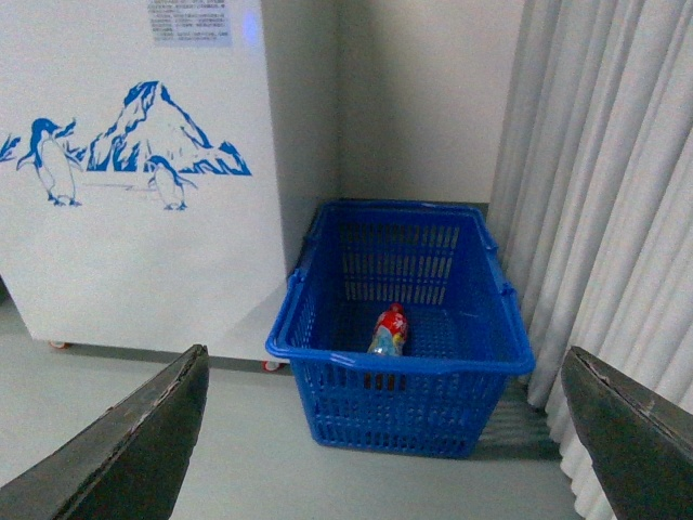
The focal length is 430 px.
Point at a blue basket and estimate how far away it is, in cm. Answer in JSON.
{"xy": [419, 255], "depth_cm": 91.9}
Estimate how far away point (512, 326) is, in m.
0.579
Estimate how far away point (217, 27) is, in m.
0.505
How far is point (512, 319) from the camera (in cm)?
59.0
